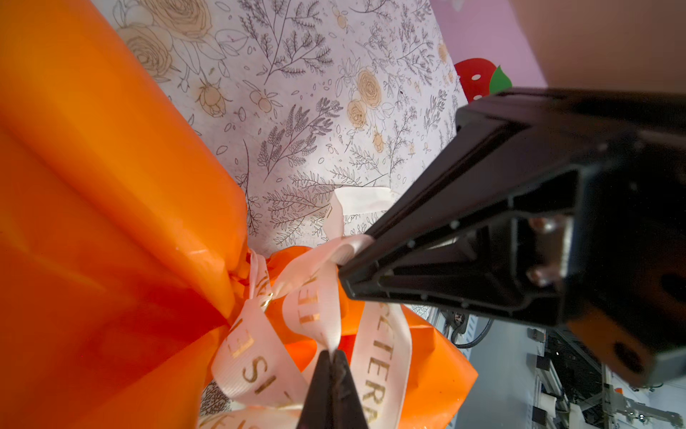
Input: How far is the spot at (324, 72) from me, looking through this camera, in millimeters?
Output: The camera is 225 millimeters from the spot at (324, 72).
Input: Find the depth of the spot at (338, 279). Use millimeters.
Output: Roughly 106 millimeters.
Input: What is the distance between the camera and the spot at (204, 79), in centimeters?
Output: About 15.8 centimeters from the camera.
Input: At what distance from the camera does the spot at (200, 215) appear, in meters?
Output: Roughly 0.092 meters.
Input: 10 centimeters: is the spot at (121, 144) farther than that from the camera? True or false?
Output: false
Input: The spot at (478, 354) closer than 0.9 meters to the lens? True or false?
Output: true
